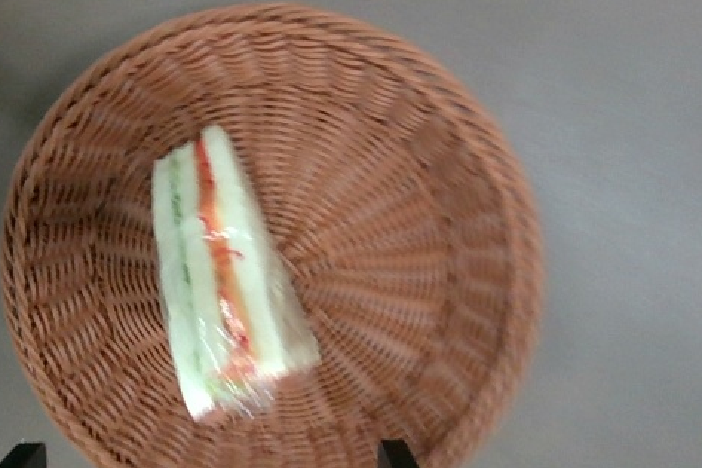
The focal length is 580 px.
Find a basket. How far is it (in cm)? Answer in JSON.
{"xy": [407, 259], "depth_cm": 34.3}
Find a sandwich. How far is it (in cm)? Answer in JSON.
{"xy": [221, 287], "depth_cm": 26.1}
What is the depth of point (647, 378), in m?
0.360
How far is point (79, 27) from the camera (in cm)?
34.5
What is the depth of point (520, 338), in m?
0.305
